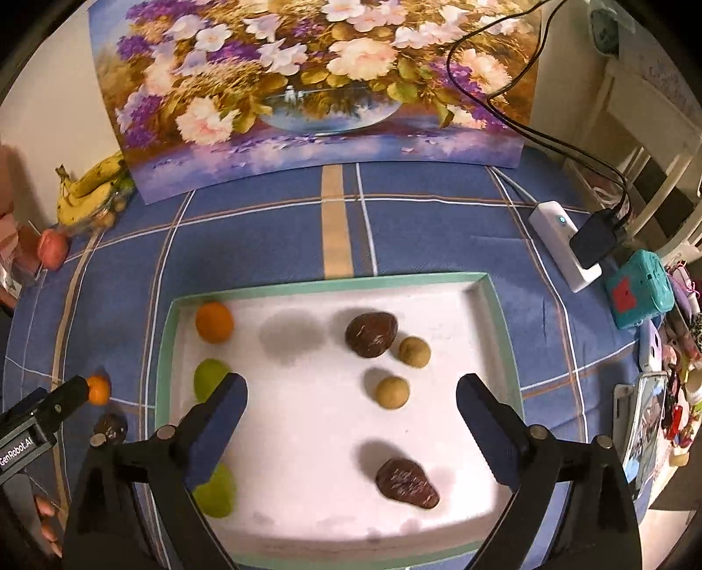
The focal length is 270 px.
The white power strip at (563, 245) to the flower painting at (316, 88), how far?
1) 58.3 cm
2) 34.3 cm
2)
Under 40 cm from the camera, the flower painting at (316, 88)?
1) Yes
2) No
1)
Is the point at (244, 130) farther from the camera than the white tray at (333, 438), or is it the other way around?
1) the point at (244, 130)
2) the white tray at (333, 438)
1)
Where along the depth axis is the blue checked cloth at (438, 228), counting from the camera?
1) 6.9 cm
2) 53.9 cm
3) 13.7 cm
4) 27.2 cm
4)
